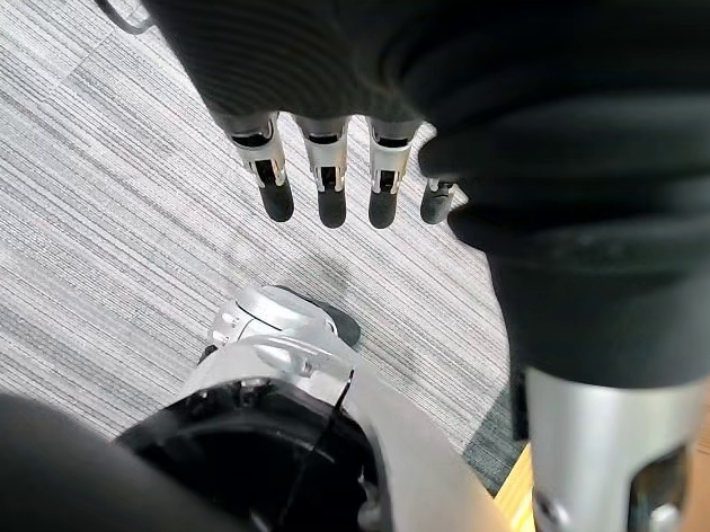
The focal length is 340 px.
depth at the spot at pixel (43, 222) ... 53.6 cm
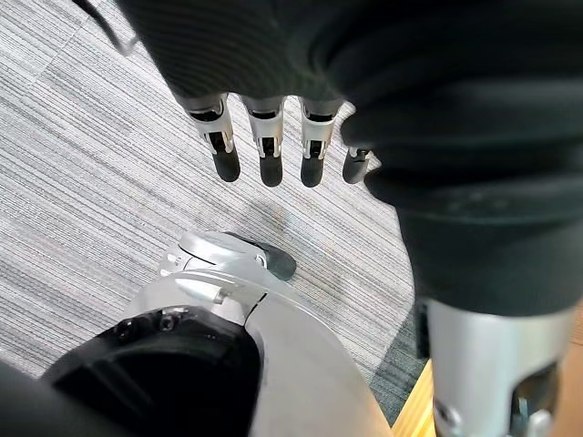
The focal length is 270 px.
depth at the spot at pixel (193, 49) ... 7.5 cm
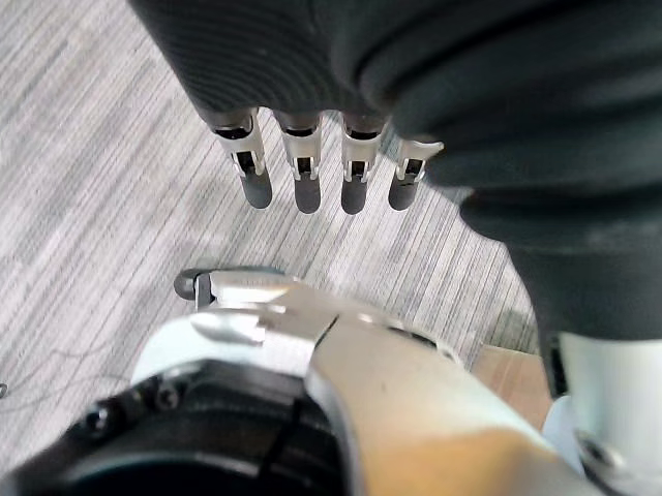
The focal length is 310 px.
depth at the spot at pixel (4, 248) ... 46.3 cm
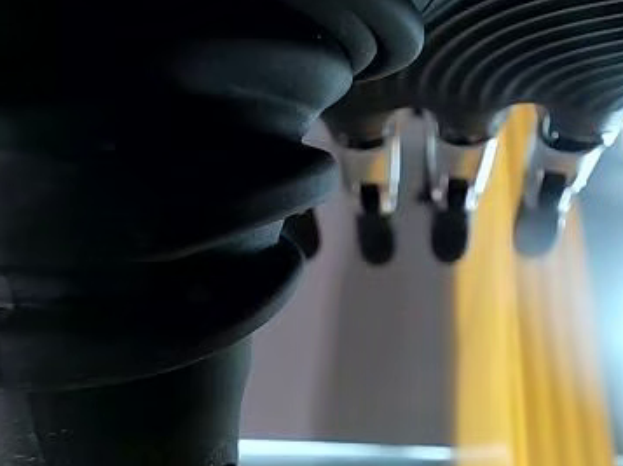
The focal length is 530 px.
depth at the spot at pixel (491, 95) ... 10.9 cm
